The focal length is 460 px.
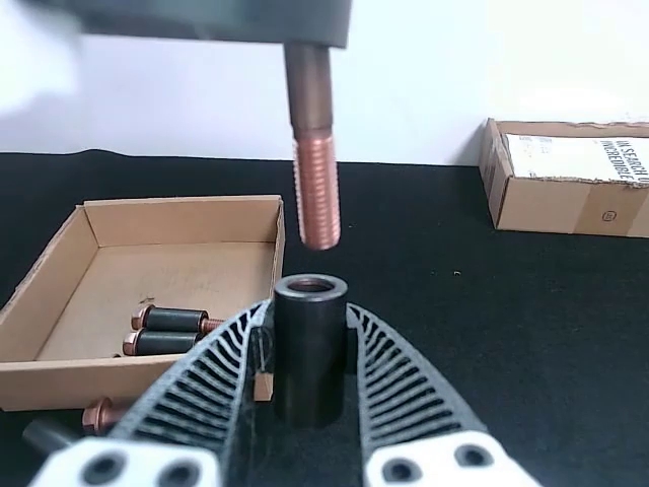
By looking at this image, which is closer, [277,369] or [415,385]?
[415,385]

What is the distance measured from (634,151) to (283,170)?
1.055 feet

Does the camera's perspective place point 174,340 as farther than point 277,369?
Yes

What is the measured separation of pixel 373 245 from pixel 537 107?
21.2 cm

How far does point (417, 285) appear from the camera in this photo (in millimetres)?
337

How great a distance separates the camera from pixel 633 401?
25.8cm

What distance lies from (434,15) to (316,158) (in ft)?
1.14

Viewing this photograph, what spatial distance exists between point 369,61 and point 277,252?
0.21 meters

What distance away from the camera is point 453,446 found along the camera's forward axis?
77 millimetres

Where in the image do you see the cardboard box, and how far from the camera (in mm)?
(184,217), 364 mm

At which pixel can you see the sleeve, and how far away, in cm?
(311,350), 12.0 cm

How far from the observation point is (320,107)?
0.323 ft

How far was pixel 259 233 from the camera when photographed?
1.228ft

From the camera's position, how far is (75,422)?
0.26m

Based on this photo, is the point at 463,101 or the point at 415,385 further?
the point at 463,101

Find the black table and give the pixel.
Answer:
(487,305)

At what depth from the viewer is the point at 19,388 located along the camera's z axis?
0.25 m

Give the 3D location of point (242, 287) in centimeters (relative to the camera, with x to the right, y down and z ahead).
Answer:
(-6.9, 3.2, 33.9)

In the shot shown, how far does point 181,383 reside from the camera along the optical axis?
95 mm

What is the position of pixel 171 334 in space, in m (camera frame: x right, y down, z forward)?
(-0.101, 0.056, 0.283)
